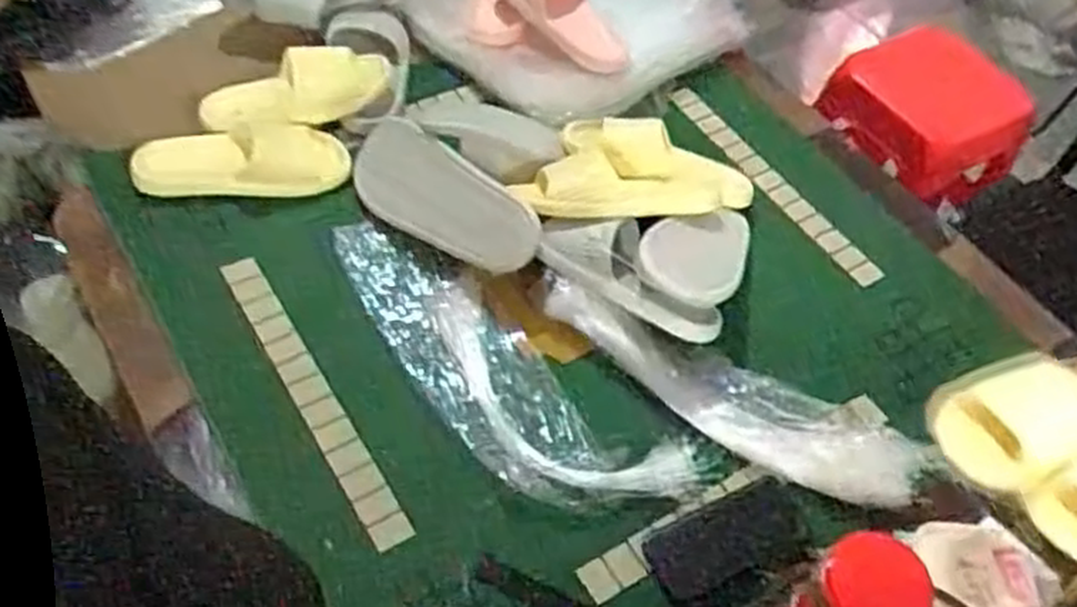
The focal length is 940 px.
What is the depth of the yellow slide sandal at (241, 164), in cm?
111.4
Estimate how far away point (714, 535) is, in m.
0.902
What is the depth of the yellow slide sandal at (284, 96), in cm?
114.5
